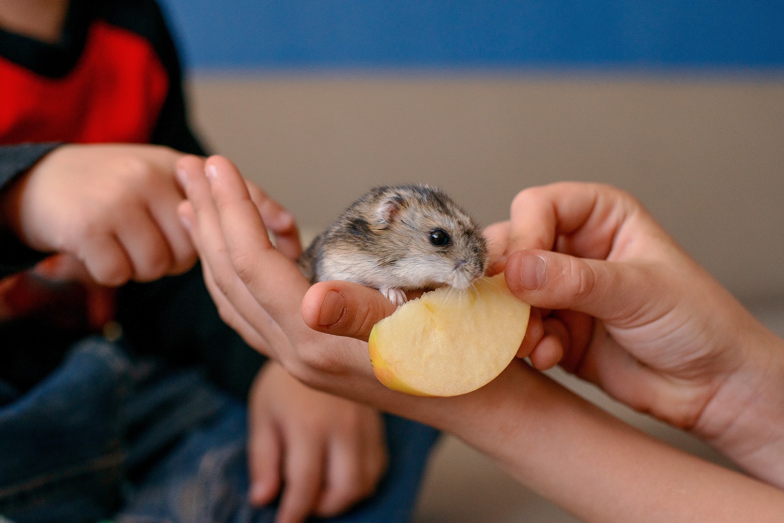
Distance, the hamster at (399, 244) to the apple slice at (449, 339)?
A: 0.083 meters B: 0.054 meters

B

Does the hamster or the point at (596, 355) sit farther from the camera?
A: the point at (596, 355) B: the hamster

A

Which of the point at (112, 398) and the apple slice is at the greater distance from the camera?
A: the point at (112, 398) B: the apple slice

A

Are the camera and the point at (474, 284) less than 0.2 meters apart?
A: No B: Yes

A

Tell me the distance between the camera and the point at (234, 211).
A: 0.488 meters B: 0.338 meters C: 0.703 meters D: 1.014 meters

B

